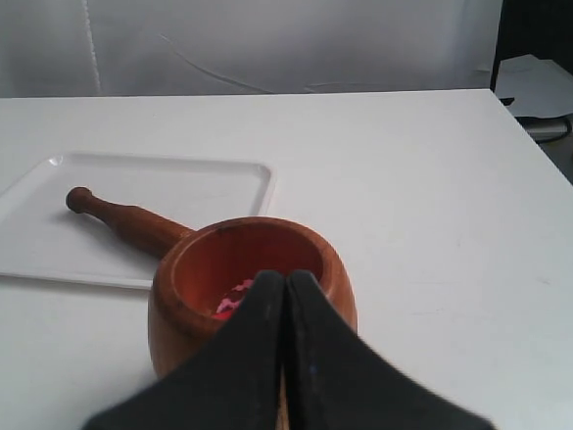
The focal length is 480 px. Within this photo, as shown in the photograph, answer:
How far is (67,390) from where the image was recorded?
307 mm

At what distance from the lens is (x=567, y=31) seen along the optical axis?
9.183ft

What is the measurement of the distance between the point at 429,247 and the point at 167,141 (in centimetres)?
33.3

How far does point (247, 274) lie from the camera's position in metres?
0.283

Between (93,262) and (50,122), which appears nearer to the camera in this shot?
(93,262)

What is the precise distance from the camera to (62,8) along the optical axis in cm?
71.4

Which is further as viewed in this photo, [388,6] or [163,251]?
[388,6]

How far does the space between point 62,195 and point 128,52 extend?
36.5 cm

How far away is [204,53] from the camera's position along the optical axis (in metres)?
0.750

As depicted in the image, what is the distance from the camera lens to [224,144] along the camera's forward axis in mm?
573

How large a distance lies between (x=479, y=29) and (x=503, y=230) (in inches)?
15.88

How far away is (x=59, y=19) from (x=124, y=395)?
635 millimetres

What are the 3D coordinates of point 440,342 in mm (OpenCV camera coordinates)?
(104, 86, 336)

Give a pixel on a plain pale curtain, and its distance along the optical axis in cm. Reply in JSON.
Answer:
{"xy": [259, 28], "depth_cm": 72.3}

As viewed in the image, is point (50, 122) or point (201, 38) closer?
point (50, 122)

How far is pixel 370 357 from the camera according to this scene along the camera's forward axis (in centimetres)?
7.9

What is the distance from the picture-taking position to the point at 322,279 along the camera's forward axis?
0.220 metres

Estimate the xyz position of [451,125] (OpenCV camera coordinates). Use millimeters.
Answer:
(206, -112, 607)
